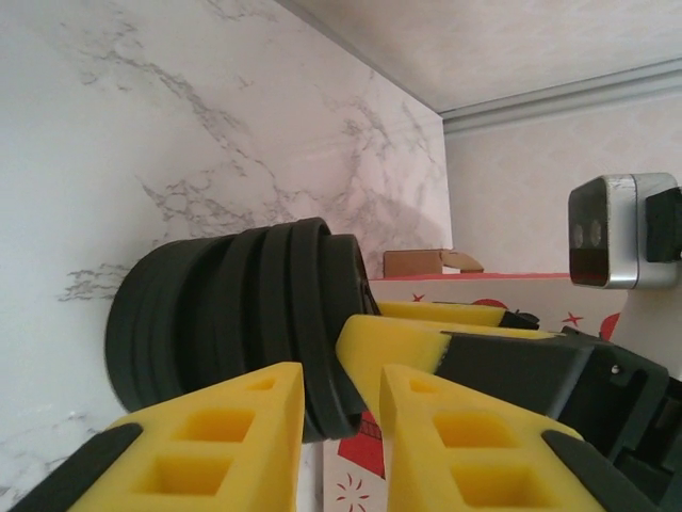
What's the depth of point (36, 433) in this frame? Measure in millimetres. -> It's 141 mm away.
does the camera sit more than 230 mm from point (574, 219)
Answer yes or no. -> No
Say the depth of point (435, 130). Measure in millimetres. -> Point (435, 130) sits about 586 mm away.
